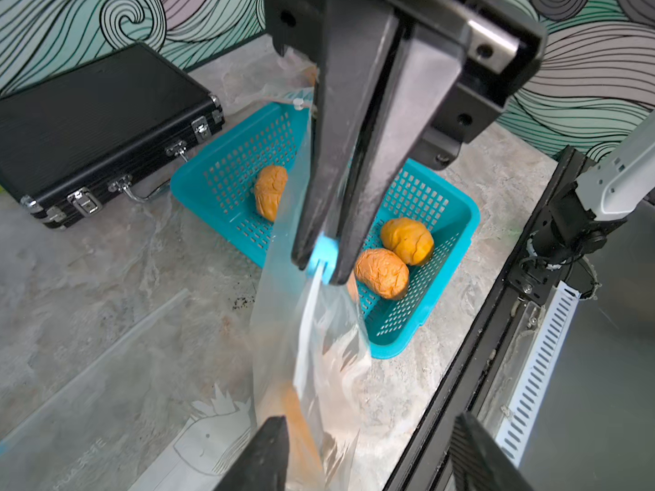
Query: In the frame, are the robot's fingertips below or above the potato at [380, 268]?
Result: Below.
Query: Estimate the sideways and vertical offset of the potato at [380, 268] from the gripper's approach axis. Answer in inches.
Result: Right by 0.6 inches / down by 5.1 inches.
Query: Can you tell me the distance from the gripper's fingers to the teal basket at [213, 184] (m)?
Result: 0.434 meters.
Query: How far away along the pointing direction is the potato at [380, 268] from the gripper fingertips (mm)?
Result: 312 millimeters.
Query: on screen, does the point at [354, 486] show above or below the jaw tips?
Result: Below.
